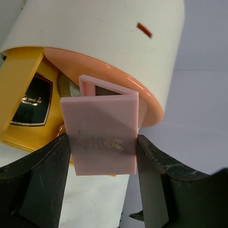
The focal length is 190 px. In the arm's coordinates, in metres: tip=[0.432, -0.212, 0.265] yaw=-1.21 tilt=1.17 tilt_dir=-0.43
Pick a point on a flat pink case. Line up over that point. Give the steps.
Flat pink case: pixel (104, 135)
Where the gripper would land: (103, 136)
Gap right in the image ≈ -0.009 m
Gap up in the image ≈ 0.004 m
Image right, in the arm's axes = (cos(yaw), sin(yaw)) = (cos(-1.21), sin(-1.21)) = (0.353, -0.936)
Image up, in the arm's axes = (-sin(yaw), cos(yaw)) = (0.936, 0.353)
Move = gap right × image right + gap up × image up = -0.009 × (0.353, -0.936) + 0.004 × (0.936, 0.353) = (0.001, 0.010) m
Target = tip + move = (0.432, -0.212) + (0.001, 0.010) = (0.433, -0.202) m
Distance to move = √(0.001² + 0.010²) = 0.010 m
Lined up to begin with (within 0.02 m)? 0.010 < 0.02, so yes
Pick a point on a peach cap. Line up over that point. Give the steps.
Peach cap: pixel (123, 78)
Where the gripper would land: (103, 136)
Gap right in the image ≈ 0.037 m
Gap up in the image ≈ 0.046 m
Image right, in the arm's axes = (cos(yaw), sin(yaw)) = (cos(-1.21), sin(-1.21)) = (0.353, -0.936)
Image up, in the arm's axes = (-sin(yaw), cos(yaw)) = (0.936, 0.353)
Move = gap right × image right + gap up × image up = 0.037 × (0.353, -0.936) + 0.046 × (0.936, 0.353) = (0.056, -0.018) m
Target = tip + move = (0.432, -0.212) + (0.056, -0.018) = (0.488, -0.230) m
Distance to move = √(0.056² + (-0.018)²) = 0.059 m
Lined up to begin with (within 0.02 m)? 0.059 ≥ 0.02, so no
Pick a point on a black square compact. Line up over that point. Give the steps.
Black square compact: pixel (32, 102)
Where the gripper would land: (103, 136)
Gap right in the image ≈ 0.024 m (as if seen from straight overhead; perspective puts the point's pixel left of the landing spot)
Gap up in the image ≈ 0.019 m
Image right, in the arm's axes = (cos(yaw), sin(yaw)) = (cos(-1.21), sin(-1.21)) = (0.353, -0.936)
Image up, in the arm's axes = (-sin(yaw), cos(yaw)) = (0.936, 0.353)
Move = gap right × image right + gap up × image up = 0.024 × (0.353, -0.936) + 0.019 × (0.936, 0.353) = (0.026, -0.016) m
Target = tip + move = (0.432, -0.212) + (0.026, -0.016) = (0.458, -0.228) m
Distance to move = √(0.026² + (-0.016)²) = 0.031 m
Lined up to begin with (within 0.02 m)? 0.031 ≥ 0.02, so no
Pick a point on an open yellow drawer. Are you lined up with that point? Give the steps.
Open yellow drawer: pixel (2, 112)
Where the gripper would land: (103, 136)
Gap right in the image ≈ -0.034 m
Gap up in the image ≈ 0.017 m
Image right, in the arm's axes = (cos(yaw), sin(yaw)) = (cos(-1.21), sin(-1.21)) = (0.353, -0.936)
Image up, in the arm's axes = (-sin(yaw), cos(yaw)) = (0.936, 0.353)
Move = gap right × image right + gap up × image up = -0.034 × (0.353, -0.936) + 0.017 × (0.936, 0.353) = (0.004, 0.038) m
Target = tip + move = (0.432, -0.212) + (0.004, 0.038) = (0.436, -0.174) m
Distance to move = √(0.004² + 0.038²) = 0.038 m
Lined up (within 0.02 m)? 0.038 ≥ 0.02, so no
